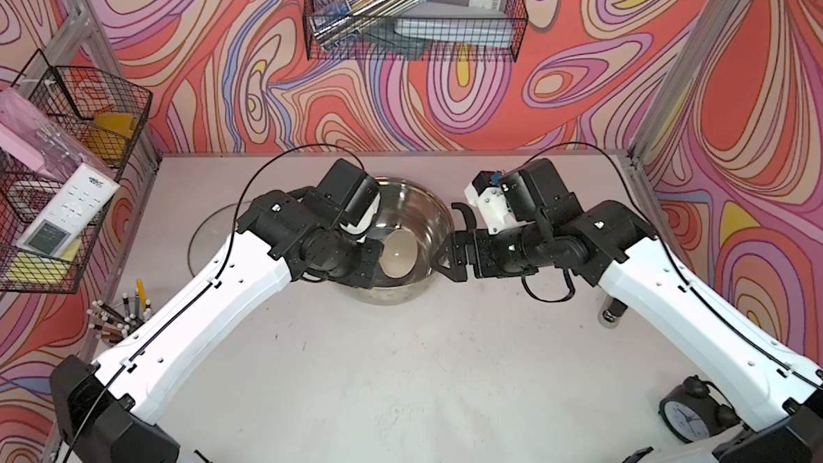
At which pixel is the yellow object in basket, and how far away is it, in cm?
(108, 132), 79.2 cm
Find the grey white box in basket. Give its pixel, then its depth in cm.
(474, 12), 90.0 cm
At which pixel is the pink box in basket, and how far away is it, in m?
(19, 123), 0.685 m
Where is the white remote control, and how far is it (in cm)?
(79, 199), 69.3 cm
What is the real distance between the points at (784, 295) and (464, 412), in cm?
55.2
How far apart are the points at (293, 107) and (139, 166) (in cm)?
40.3
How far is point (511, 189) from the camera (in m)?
0.599
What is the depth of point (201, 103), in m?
1.157
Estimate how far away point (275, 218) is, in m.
0.510
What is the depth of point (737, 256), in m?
0.929
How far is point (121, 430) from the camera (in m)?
0.390
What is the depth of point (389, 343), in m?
0.935
